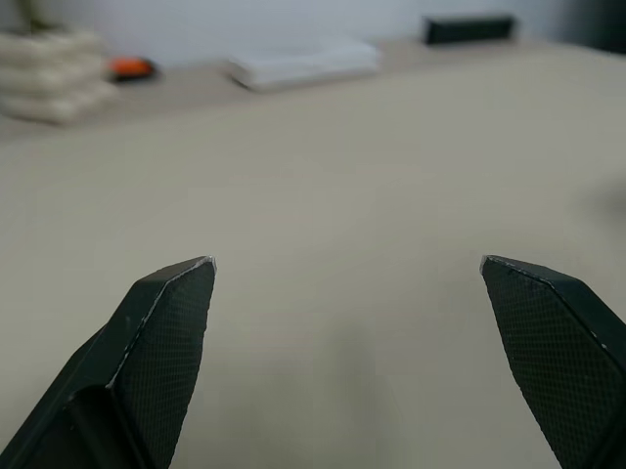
[INFO] the point at (168, 276) distance from viewpoint: 3 in.
[INFO] range to the point at (200, 335): 3 in.
[INFO] dist the point at (580, 432) to the point at (158, 426): 3 in.
[INFO] foreground pick, the point at (102, 71) vs the point at (580, 432): The point at (580, 432).
